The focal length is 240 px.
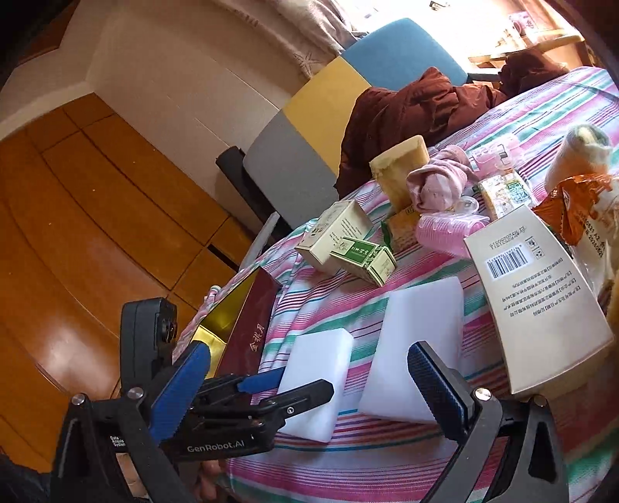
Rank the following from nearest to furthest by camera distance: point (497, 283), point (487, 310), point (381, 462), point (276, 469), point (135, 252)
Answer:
1. point (497, 283)
2. point (381, 462)
3. point (487, 310)
4. point (276, 469)
5. point (135, 252)

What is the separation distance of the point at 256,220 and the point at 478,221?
63.69 inches

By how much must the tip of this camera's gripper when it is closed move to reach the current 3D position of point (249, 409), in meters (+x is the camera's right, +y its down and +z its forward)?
(-0.038, 0.048, -0.003)

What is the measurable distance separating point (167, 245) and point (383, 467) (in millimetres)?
1413

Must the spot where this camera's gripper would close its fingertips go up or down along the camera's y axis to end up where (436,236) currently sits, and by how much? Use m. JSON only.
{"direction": "up", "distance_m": 0.067}

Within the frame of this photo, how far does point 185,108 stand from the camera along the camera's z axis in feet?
3.63

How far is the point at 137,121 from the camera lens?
1.16 metres

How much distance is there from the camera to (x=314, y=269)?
356 mm

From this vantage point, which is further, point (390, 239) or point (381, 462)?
point (390, 239)

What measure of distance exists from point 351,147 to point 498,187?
0.39m

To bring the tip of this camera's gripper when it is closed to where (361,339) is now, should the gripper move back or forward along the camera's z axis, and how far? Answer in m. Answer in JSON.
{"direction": "forward", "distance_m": 0.074}

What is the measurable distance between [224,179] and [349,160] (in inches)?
48.31

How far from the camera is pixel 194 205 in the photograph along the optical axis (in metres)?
1.43

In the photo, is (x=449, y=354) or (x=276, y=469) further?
(x=276, y=469)

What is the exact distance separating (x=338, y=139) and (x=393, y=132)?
61.8 centimetres

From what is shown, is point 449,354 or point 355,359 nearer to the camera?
point 449,354

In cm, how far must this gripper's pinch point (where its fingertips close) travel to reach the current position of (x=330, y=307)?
14.2

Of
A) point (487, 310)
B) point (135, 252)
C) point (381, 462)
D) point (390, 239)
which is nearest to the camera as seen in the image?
point (381, 462)

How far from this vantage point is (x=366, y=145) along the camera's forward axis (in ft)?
1.39

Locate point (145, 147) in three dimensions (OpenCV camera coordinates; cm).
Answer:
(-119.2, -90.2, 125.0)

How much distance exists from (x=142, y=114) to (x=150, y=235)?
0.99 metres

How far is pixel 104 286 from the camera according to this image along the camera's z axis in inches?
32.96

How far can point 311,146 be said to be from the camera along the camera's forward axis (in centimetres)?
93.5

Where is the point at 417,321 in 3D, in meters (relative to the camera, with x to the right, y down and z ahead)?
(0.073, 0.033, 0.147)

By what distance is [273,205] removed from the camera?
1.20 meters

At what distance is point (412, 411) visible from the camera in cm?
10.9

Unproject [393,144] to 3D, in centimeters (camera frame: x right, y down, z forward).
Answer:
(14.6, -22.2, 35.2)
